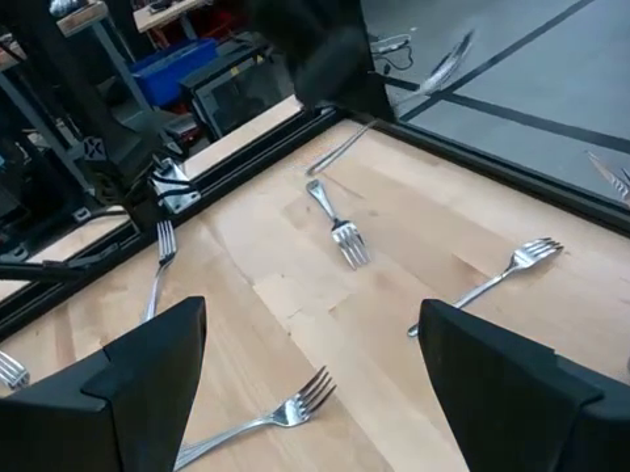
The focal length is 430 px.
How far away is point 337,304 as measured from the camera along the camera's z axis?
454 mm

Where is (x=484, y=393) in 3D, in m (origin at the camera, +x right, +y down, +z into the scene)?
(0.031, 0.029, 0.082)

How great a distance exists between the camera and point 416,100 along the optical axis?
7.781ft

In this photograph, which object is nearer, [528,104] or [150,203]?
[150,203]

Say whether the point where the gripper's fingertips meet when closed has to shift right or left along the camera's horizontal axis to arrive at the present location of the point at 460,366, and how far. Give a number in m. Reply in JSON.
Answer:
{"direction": "right", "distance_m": 0.029}

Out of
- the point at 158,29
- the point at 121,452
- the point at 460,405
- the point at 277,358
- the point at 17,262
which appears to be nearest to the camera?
the point at 121,452

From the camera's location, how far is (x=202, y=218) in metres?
0.649

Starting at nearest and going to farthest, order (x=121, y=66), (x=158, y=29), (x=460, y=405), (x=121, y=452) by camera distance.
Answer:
(x=121, y=452)
(x=460, y=405)
(x=121, y=66)
(x=158, y=29)

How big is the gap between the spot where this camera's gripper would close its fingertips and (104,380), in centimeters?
5.9

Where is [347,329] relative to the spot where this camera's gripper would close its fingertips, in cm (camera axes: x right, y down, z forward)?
(3.1, 7.5, 32.0)

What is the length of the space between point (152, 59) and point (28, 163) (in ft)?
3.213

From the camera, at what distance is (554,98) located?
200.6 centimetres

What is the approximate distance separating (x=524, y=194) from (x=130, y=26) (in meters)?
2.963

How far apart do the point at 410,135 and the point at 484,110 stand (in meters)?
1.705

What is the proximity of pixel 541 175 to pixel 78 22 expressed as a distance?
238.0cm

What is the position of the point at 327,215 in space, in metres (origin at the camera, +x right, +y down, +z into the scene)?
(0.015, -0.026, 0.562)

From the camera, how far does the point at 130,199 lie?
595 millimetres

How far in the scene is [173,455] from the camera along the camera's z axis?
0.269 feet

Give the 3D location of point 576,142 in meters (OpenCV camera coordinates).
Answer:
(1.025, -0.369, 1.765)

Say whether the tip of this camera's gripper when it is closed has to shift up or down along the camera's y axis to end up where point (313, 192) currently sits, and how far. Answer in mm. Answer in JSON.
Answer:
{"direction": "up", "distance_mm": 80}

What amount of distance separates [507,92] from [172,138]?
1915 mm

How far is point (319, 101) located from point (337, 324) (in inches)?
9.16

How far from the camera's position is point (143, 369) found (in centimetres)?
6.5

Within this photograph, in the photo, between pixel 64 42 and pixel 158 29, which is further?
pixel 158 29

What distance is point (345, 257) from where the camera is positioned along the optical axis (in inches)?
19.71

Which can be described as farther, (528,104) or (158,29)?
(158,29)

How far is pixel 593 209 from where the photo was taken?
1.415 ft
